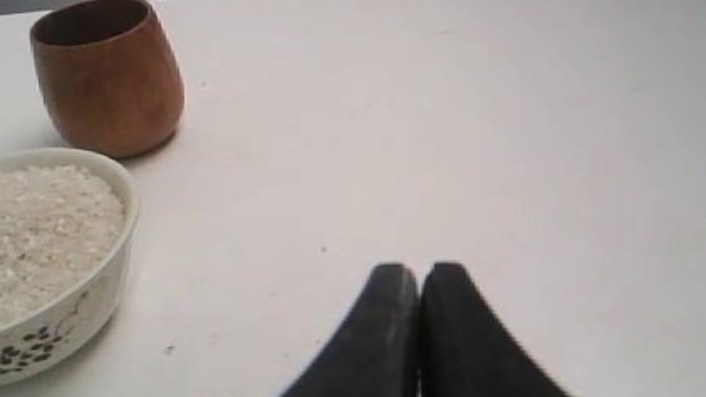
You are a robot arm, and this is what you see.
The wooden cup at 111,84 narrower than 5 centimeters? no
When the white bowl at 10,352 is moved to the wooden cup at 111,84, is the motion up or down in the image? up
